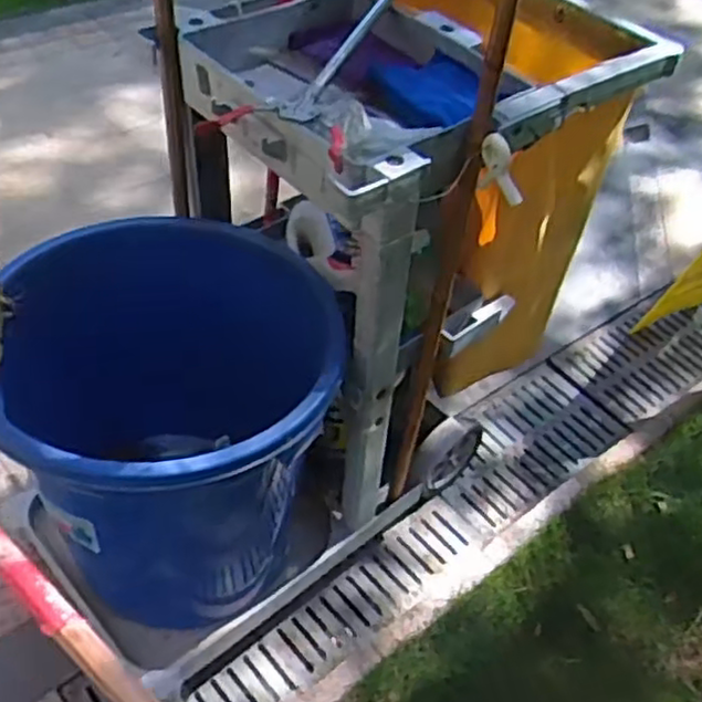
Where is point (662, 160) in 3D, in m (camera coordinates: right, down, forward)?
(0.960, -0.584, 2.349)

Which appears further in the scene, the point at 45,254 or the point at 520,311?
the point at 520,311

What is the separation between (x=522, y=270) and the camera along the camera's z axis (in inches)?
52.47

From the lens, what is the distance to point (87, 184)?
2.26m

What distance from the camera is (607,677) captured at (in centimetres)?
136.7

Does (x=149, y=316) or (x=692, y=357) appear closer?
(x=149, y=316)

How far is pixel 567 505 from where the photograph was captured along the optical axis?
5.194ft

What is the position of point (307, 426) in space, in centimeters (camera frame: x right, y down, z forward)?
(-5.5, 9.7, 99.2)

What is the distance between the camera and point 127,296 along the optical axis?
122.8 centimetres

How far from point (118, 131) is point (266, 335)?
1.68m

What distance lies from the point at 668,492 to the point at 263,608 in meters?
0.91

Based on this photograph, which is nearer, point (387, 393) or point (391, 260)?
point (391, 260)

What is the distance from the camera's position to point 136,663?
4.259 feet

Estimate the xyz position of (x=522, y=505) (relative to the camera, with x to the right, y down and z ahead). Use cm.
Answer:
(38.4, 34.6, 169.4)

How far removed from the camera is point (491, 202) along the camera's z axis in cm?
122.6

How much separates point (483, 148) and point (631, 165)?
5.442 ft

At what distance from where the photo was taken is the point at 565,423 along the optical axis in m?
1.84

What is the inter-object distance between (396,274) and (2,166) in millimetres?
1789

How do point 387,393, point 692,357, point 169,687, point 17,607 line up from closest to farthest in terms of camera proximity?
point 387,393, point 169,687, point 17,607, point 692,357

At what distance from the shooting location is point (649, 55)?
114.1 centimetres

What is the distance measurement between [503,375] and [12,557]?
1496 mm

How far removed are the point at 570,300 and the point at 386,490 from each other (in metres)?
0.90

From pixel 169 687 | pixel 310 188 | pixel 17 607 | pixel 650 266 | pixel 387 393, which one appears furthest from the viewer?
pixel 650 266
